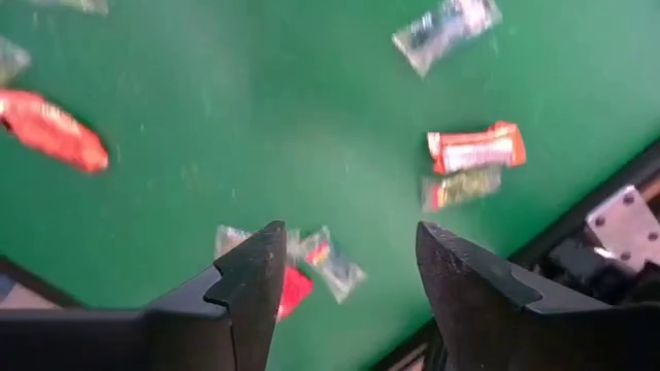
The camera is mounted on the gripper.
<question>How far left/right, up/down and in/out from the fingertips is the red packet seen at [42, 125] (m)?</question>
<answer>left by 0.222; up by 0.010; forward by 0.149</answer>
